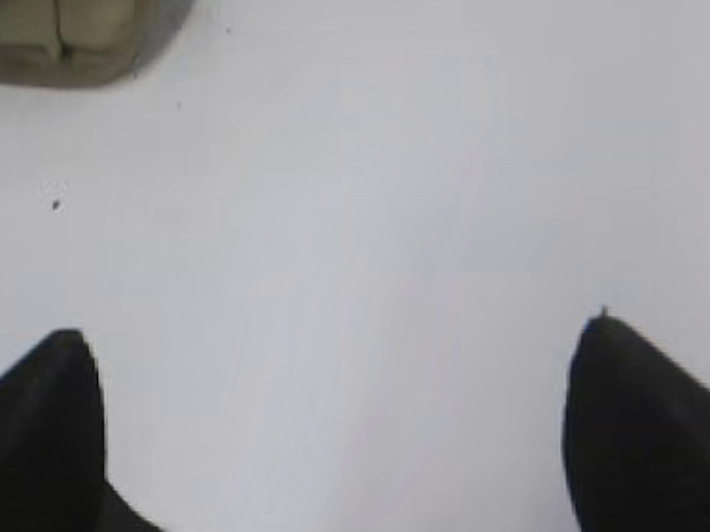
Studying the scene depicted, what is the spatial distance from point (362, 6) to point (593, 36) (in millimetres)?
101

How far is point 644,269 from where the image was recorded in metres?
0.354

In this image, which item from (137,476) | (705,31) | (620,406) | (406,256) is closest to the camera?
(620,406)

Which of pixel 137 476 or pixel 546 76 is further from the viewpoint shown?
pixel 546 76

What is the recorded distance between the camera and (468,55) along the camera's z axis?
0.394m

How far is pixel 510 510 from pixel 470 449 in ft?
0.077

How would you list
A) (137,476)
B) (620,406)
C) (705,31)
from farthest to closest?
(705,31) > (137,476) > (620,406)

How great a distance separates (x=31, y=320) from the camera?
0.353m

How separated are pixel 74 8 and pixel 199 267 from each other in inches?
4.71

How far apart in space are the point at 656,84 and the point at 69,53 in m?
0.246

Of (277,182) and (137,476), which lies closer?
(137,476)

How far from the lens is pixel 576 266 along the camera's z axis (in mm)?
355

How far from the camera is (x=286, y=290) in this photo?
355mm

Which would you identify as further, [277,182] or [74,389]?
[277,182]

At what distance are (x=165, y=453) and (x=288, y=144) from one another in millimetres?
131

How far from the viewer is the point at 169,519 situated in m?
0.324

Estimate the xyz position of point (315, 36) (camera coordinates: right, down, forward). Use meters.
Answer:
(-0.017, -0.100, 0.400)

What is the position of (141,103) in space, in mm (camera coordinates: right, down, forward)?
(-91, -69, 390)

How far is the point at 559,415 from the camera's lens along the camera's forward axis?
334 millimetres

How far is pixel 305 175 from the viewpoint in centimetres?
37.4

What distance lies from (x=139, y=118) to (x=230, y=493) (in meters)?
0.160

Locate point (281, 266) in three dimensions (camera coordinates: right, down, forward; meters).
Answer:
(-0.029, 0.000, 0.359)

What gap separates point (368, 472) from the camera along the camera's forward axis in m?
0.328
